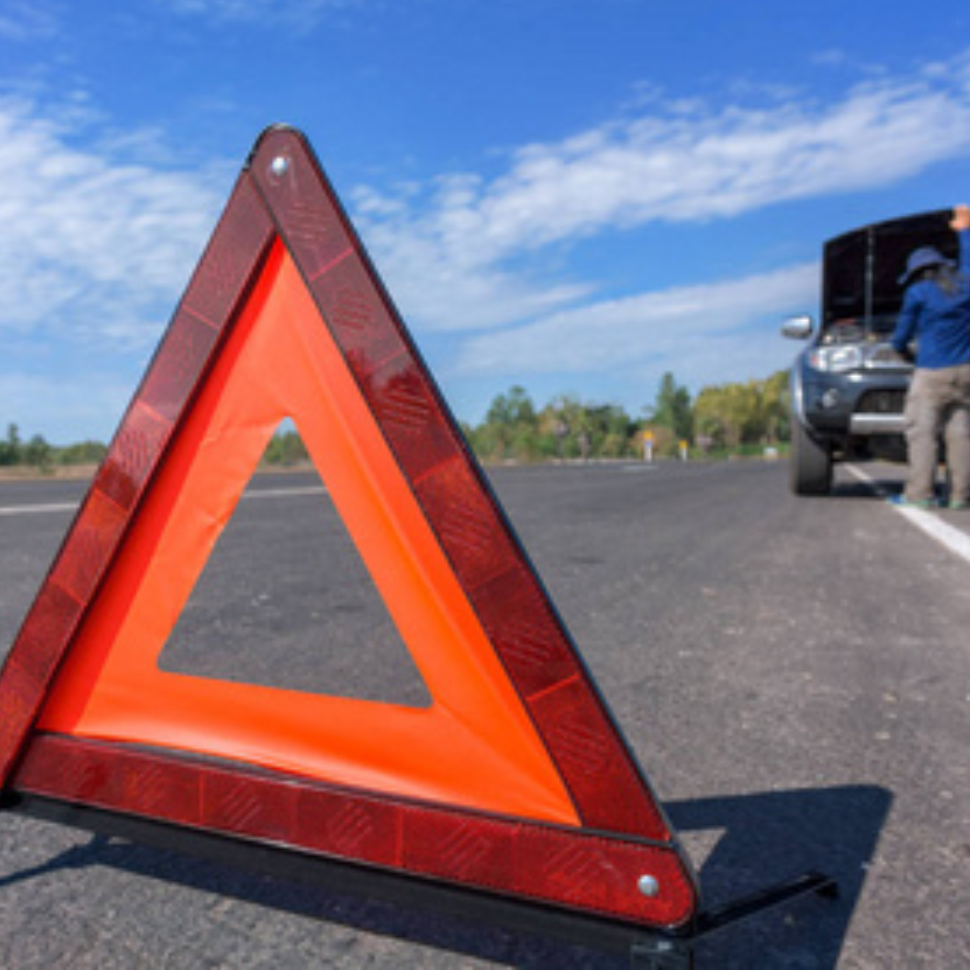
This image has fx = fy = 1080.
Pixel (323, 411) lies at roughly 20.8 inches from the camera.
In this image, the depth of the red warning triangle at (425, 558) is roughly 20.0 inches.
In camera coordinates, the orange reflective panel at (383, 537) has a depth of 20.5 inches.
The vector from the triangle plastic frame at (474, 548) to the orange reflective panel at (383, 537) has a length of 2.0 inches.
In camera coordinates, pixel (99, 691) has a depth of 22.0 inches.
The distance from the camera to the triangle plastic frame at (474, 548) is 19.4 inches.
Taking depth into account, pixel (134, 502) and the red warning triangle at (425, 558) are 6.2 inches apart.
